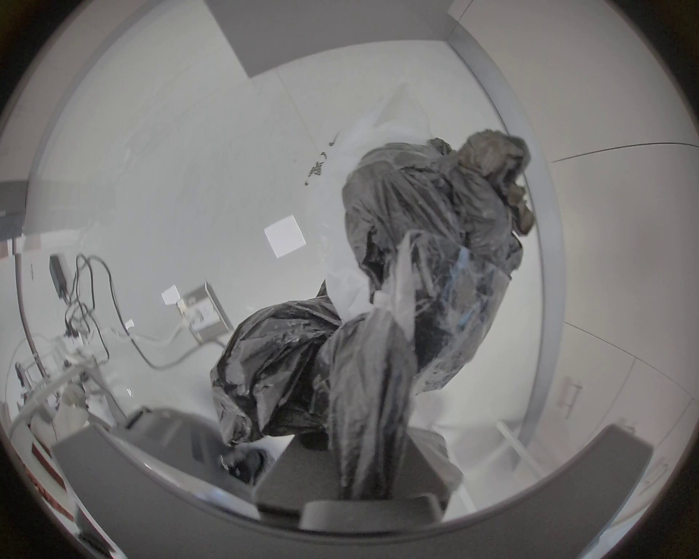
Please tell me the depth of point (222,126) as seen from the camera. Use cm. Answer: 27.3 centimeters.
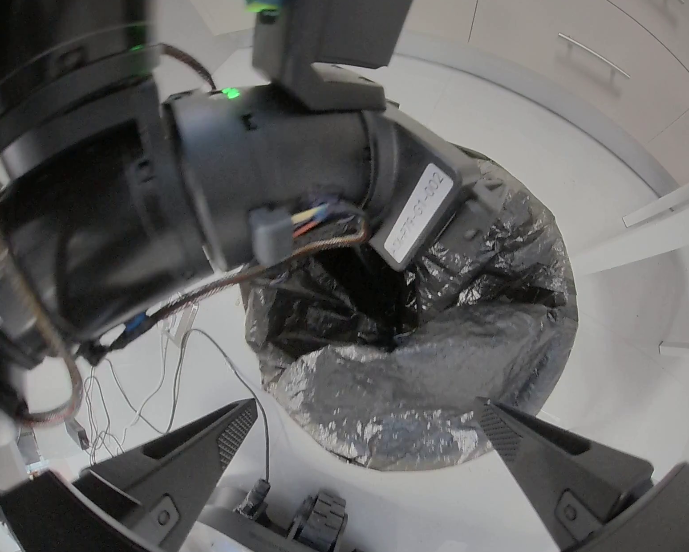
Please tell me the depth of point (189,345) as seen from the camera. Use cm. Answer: 44.9 centimeters.
